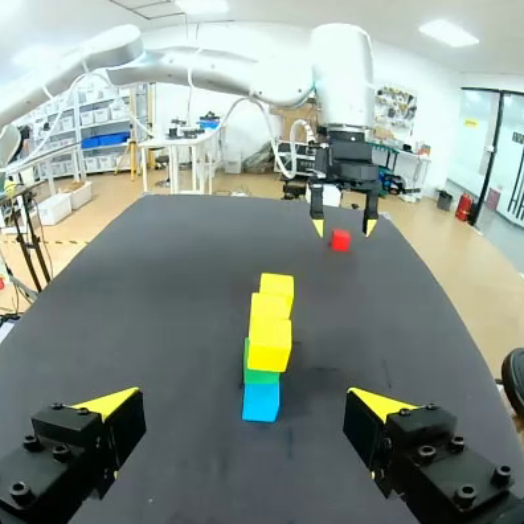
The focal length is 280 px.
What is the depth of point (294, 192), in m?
2.894
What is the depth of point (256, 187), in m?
3.342
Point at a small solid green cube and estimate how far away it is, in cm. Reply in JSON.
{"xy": [250, 376], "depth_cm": 23.2}
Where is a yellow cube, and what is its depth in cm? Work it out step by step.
Location: (270, 336)
Endpoints: (267, 371), (272, 318)
Size in pixels = sqrt((272 - 267)^2 + (371 - 318)^2) = 53 px
Actual size: about 4.1 cm
Depth = focal length * actual size / size in pixels = 280 * 4.1 / 53 = 21.7 cm
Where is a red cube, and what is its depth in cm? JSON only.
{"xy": [342, 237], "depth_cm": 49.3}
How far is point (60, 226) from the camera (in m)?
2.291
